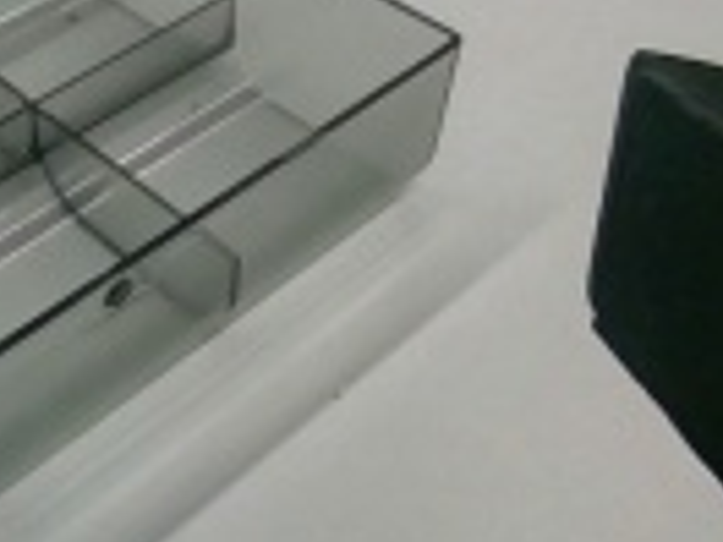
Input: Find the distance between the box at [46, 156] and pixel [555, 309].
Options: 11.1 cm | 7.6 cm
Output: 11.1 cm
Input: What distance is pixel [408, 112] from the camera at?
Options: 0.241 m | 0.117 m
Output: 0.241 m
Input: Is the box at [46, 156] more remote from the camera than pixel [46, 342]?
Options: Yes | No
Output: Yes
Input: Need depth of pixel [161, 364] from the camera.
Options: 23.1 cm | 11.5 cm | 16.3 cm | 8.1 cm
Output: 23.1 cm
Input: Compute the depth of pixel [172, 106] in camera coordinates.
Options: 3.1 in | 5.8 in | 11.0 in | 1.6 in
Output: 11.0 in
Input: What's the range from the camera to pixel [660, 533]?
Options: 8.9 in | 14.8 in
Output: 8.9 in
